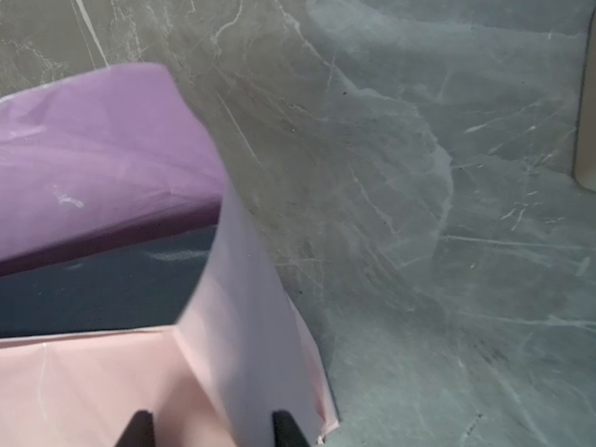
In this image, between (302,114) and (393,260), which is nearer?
(393,260)

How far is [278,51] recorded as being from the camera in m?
0.266

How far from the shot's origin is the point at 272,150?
250 millimetres

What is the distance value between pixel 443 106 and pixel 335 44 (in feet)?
0.261

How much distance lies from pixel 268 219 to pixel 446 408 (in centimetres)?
13.5

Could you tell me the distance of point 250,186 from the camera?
0.808 ft

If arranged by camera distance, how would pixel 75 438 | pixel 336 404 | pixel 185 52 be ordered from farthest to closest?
pixel 185 52 > pixel 336 404 > pixel 75 438

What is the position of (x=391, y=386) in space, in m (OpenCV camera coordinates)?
(0.048, 0.083, 0.218)

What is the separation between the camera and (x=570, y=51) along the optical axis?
0.254 m

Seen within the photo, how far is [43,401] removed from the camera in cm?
10.5

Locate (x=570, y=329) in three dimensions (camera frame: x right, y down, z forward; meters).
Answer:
(0.131, 0.050, 0.222)

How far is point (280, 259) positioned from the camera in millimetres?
235

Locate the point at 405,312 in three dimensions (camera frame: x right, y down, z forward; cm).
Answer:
(5.7, 4.7, 22.6)

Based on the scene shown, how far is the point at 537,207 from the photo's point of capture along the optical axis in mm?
235

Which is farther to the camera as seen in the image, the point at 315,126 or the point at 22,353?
the point at 315,126

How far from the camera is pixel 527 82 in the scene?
25.1 centimetres

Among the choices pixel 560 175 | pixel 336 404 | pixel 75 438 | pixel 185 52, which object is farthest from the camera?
pixel 185 52

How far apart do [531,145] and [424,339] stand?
0.392 feet

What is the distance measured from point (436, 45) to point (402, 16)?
0.030 m

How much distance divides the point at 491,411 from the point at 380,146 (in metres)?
0.146

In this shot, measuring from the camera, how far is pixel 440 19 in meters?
0.263

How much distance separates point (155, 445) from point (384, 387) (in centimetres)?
15.7
